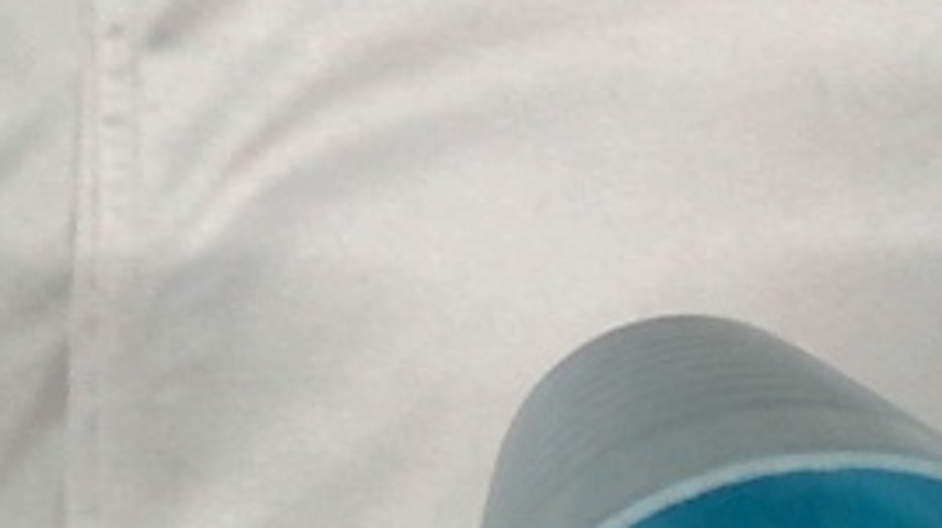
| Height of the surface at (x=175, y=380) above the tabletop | 0.0 centimeters |
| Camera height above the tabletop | 34.8 centimeters |
